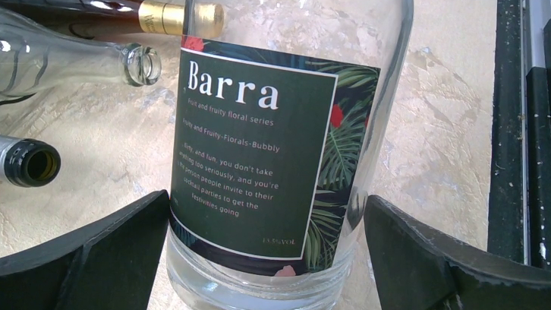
Which would a lidar pulse from the camera bounce back from later: the wine bottle at (17, 161) or the gold cap at (161, 15)?
the gold cap
If you moved straight from the lens to each object at the same pace, which trip, to the wine bottle at (17, 161) or the gold cap at (161, 15), would be quicker?
the wine bottle
To slide the gold cap at (161, 15) away from the wine bottle at (17, 161), which way do I push it, right or left, from the camera's view?
right
Turn this picture upside down. Is the wine bottle at (17, 161) then on the right or left of the gold cap at (161, 15)?
right
If you read the image row by row starting at the top edge, which of the wine bottle at (17, 161) or the gold cap at (161, 15) comes up first?
the gold cap
